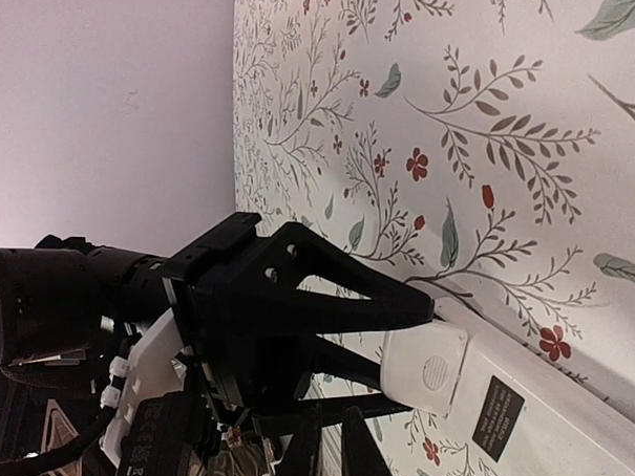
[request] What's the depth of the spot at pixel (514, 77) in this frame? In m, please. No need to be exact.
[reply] 0.11 m
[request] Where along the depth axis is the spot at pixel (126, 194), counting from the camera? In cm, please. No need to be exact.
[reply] 68 cm
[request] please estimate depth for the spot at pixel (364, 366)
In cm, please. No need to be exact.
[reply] 18 cm
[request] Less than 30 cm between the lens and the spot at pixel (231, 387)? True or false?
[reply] True
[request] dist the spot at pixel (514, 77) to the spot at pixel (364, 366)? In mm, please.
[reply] 151 mm
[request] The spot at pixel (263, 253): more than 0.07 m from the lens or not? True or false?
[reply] True
